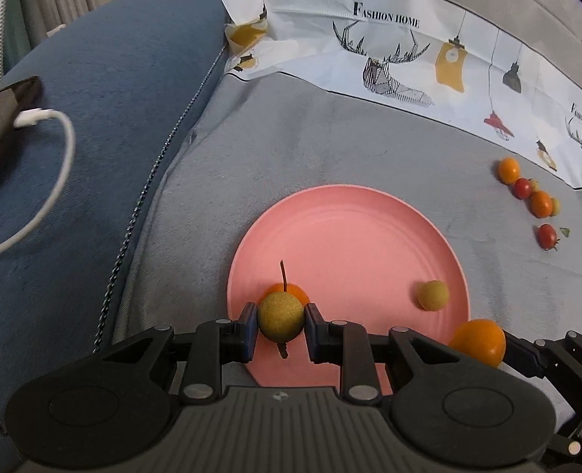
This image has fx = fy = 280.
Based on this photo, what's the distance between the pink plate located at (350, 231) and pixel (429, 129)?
The real-world distance between the pink plate located at (350, 231) and pixel (429, 129) is approximately 239 mm.

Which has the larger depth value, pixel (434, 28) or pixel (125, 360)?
Between pixel (125, 360) and pixel (434, 28), the one that lies farther from the camera is pixel (434, 28).

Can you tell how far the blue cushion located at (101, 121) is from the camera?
Relative to the camera, the blue cushion located at (101, 121) sits at a depth of 145 mm.

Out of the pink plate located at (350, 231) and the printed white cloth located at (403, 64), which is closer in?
In the depth comparison of the pink plate located at (350, 231) and the printed white cloth located at (403, 64), the closer one is the pink plate.

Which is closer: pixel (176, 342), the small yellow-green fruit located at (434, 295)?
Out of pixel (176, 342) and the small yellow-green fruit located at (434, 295), closest to the camera is pixel (176, 342).

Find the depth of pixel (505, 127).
Pixel (505, 127) is at a depth of 393 mm.

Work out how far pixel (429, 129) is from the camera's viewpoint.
In this image, the depth of pixel (429, 129) is roughly 352 mm.

